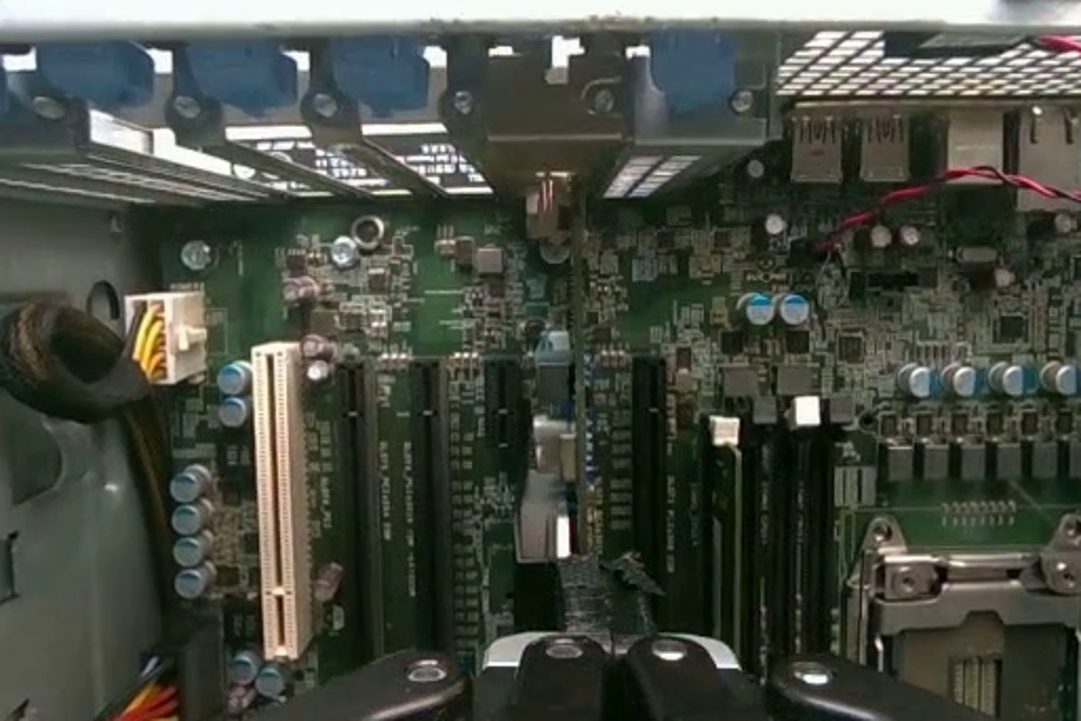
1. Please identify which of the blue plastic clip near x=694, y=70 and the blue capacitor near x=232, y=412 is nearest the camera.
the blue plastic clip
